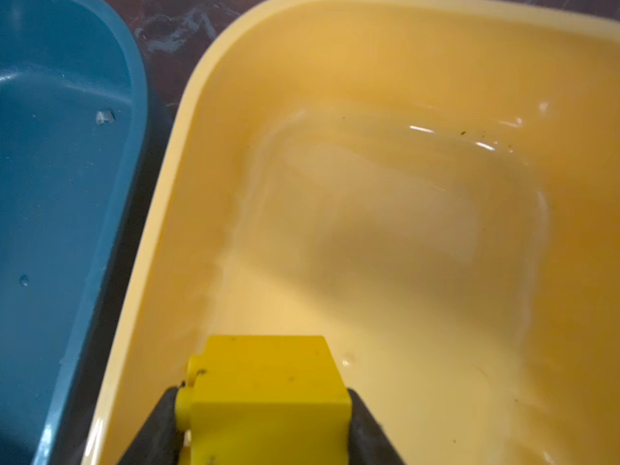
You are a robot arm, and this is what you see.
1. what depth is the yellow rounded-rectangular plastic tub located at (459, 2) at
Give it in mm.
108
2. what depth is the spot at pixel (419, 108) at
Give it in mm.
158
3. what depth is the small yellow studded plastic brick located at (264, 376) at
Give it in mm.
85
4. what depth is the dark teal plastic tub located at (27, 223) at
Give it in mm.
162
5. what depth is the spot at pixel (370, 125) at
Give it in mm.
165
